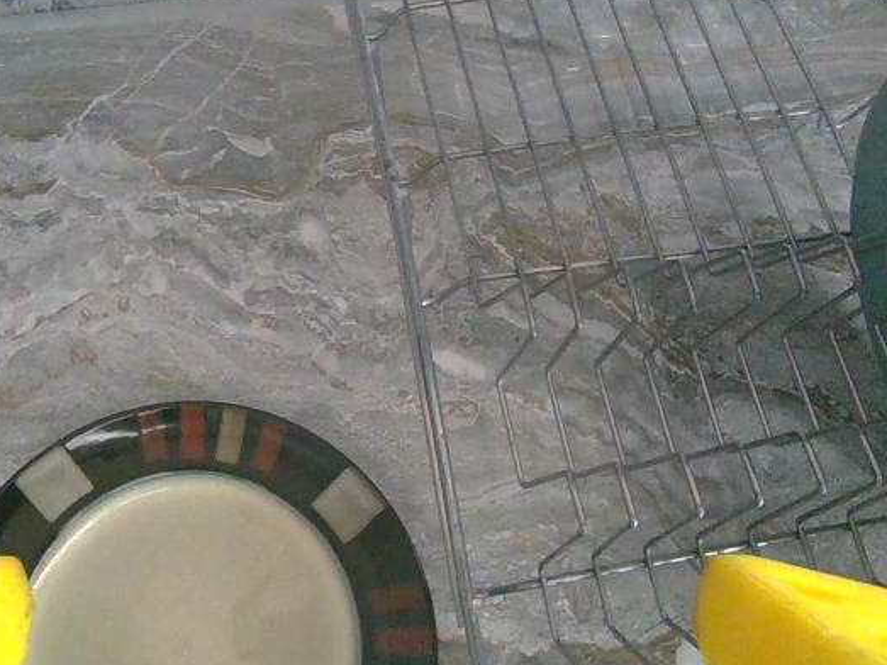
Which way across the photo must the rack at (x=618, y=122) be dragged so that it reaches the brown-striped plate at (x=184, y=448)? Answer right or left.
left

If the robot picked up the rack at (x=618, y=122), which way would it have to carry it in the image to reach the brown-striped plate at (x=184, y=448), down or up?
down

